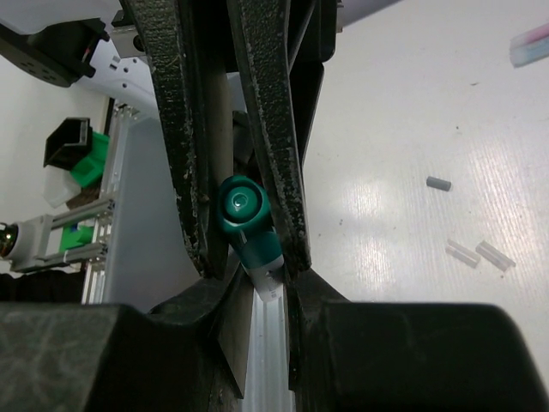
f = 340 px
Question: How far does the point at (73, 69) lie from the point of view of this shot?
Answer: 0.36 m.

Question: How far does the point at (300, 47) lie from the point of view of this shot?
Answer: 0.11 m.

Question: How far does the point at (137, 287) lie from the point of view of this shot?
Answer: 0.73 m.

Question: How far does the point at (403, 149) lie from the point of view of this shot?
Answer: 0.52 m.

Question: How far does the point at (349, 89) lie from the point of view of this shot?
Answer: 0.61 m.

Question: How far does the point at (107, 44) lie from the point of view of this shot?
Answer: 0.38 m.

